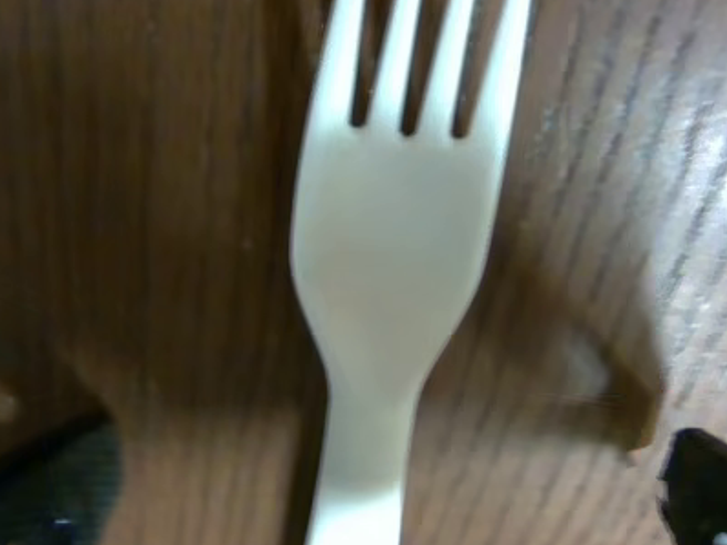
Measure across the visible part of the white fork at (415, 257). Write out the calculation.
Real size ≈ 2.7 cm
Opposite edges: (293, 235), (482, 269)
Apparent size = √((482 - 293)² + (269 - 235)²) = 192 px
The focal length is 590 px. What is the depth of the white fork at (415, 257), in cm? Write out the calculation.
Distance = focal length × real size / apparent size = 590 × 2.7 / 192 = 8.3 cm
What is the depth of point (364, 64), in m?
0.074
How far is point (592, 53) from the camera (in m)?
0.074
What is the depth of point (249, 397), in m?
0.095
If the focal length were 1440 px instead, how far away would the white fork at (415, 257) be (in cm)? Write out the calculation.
Distance = focal length × real size / apparent size = 1440 × 2.7 / 192 = 20.3 cm
